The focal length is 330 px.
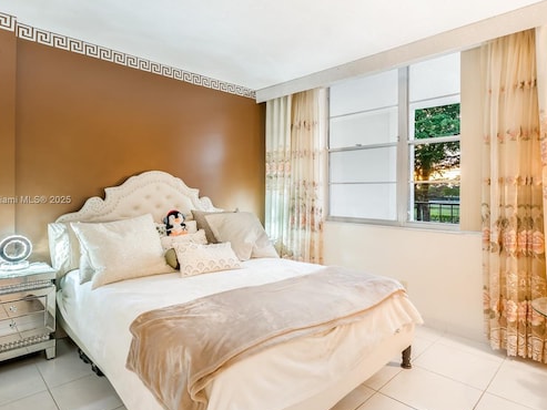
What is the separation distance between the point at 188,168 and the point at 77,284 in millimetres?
1686

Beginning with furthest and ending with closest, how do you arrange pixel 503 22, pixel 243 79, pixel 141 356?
1. pixel 243 79
2. pixel 503 22
3. pixel 141 356

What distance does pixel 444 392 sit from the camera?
6.79ft

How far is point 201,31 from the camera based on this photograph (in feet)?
8.85

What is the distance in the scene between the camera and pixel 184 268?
8.32 ft

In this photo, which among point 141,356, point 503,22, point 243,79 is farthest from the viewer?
point 243,79

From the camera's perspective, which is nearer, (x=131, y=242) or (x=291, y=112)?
(x=131, y=242)

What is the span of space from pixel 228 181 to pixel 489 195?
275 cm

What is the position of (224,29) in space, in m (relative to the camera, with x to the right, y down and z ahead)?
(-0.39, -1.41, 2.66)

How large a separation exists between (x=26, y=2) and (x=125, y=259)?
6.29 ft

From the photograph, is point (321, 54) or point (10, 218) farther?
point (321, 54)

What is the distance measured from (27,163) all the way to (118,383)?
6.39 ft

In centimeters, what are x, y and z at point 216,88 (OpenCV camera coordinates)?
(-67, -139, 395)

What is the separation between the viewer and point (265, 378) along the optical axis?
4.55 feet

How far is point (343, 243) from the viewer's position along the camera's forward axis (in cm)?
368

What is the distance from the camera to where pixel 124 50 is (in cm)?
313

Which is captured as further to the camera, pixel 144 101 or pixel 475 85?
pixel 144 101

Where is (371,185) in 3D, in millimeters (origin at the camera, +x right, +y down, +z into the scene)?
(1088, -217, 3655)

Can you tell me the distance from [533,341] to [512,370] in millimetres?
283

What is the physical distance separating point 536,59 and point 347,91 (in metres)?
1.84

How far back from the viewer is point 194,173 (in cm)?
379

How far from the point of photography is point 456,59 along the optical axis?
9.78 feet

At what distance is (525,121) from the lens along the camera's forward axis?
2442 mm
